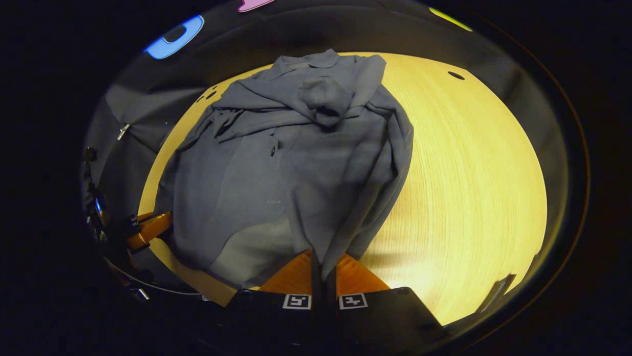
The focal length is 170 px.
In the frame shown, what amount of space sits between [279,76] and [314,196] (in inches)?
15.65

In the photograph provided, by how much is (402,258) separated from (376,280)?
0.062 metres

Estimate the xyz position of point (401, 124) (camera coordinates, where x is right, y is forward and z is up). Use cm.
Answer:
(10.4, 17.0, 7.5)

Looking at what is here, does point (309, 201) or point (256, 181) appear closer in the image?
point (309, 201)

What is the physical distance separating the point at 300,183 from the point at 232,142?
17.3cm

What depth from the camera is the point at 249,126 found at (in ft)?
0.812

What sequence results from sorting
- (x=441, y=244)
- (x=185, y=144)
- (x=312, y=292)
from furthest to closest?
(x=185, y=144) → (x=441, y=244) → (x=312, y=292)

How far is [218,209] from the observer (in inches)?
6.87

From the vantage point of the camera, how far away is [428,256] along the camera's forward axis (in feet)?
0.367

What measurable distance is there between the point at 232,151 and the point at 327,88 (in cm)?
18.0

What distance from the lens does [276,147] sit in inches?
8.03

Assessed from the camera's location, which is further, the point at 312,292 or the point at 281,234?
the point at 281,234

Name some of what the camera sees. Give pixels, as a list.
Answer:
- desk (466, 187)

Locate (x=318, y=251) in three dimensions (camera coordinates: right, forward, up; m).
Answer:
(0.002, 0.125, -0.070)

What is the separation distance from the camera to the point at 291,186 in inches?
6.41

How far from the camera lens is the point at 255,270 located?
5.12 inches

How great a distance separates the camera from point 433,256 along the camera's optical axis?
0.110m

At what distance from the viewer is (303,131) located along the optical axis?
218mm
